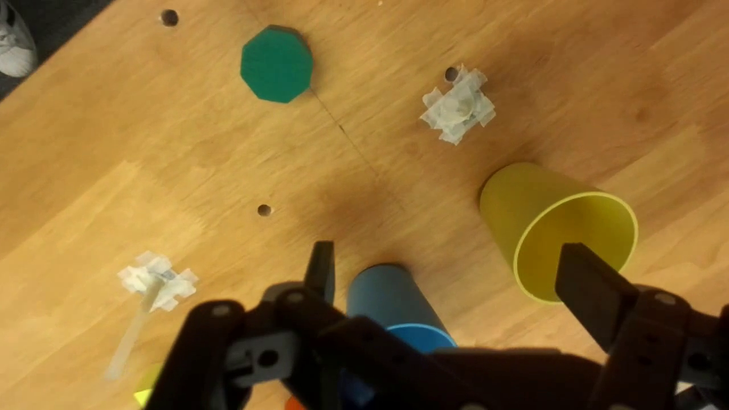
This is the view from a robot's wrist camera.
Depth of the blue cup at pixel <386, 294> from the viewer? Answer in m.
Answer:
0.289 m
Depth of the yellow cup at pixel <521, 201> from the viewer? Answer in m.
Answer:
0.257 m
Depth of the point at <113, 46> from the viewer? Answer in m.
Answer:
0.244 m
